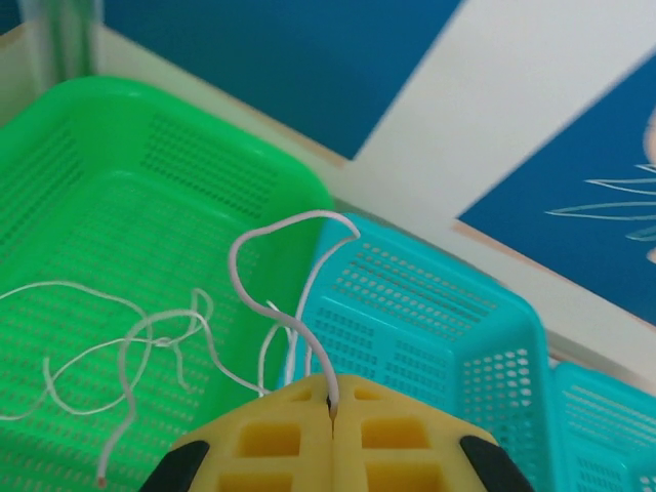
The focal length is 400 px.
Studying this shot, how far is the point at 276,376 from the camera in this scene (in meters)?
0.281

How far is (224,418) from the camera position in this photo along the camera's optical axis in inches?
2.80

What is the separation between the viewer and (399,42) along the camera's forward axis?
29.6 cm

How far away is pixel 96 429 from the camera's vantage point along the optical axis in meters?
0.296

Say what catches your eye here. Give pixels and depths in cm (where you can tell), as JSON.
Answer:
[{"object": "green basket", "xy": [62, 134], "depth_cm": 32.7}, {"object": "white cable", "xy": [235, 269]}, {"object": "loose white strand", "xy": [134, 332]}]

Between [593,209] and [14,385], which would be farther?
[593,209]

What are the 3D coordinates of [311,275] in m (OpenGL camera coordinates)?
(-0.014, -0.024, -0.328)

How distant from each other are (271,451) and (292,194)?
1.145ft

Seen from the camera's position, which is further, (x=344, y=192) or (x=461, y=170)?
(x=344, y=192)

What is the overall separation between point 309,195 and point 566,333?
0.389 meters

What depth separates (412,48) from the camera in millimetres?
297

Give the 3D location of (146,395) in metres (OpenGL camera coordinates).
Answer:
(-0.147, -0.120, -0.321)

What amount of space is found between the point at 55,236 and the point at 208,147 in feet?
0.513

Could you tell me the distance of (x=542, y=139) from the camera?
12.91 inches

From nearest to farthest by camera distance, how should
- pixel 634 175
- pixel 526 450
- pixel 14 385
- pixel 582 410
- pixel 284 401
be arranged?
pixel 284 401, pixel 14 385, pixel 634 175, pixel 526 450, pixel 582 410

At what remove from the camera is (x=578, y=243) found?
403 mm

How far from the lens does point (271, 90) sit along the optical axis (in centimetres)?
35.2

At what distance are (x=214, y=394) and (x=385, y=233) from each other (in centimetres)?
21.0
